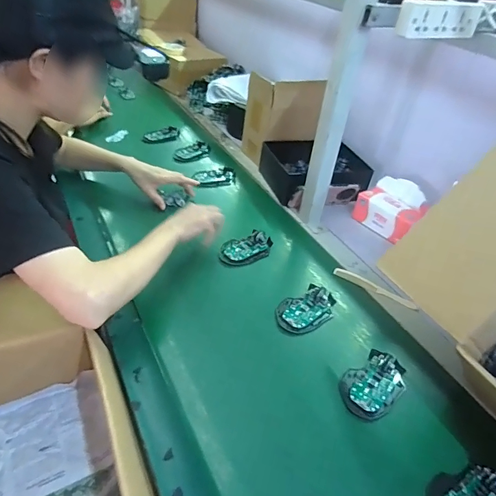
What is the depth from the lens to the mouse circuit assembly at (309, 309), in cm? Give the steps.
Edge pixels: (278, 326), (332, 294)
Real size across the view: about 11.0 cm
Size in the image = sqrt((332 - 278)^2 + (326 - 294)^2) = 63 px
Focal length: about 390 px
Depth = focal length * real size / size in the image = 390 * 11.0 / 63 = 68.1 cm
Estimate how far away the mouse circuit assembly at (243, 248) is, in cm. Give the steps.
Edge pixels: (220, 260), (271, 239)
Real size across the view: about 11.3 cm
Size in the image = sqrt((271 - 220)^2 + (260 - 239)^2) = 55 px
Depth = focal length * real size / size in the image = 390 * 11.3 / 55 = 80.1 cm
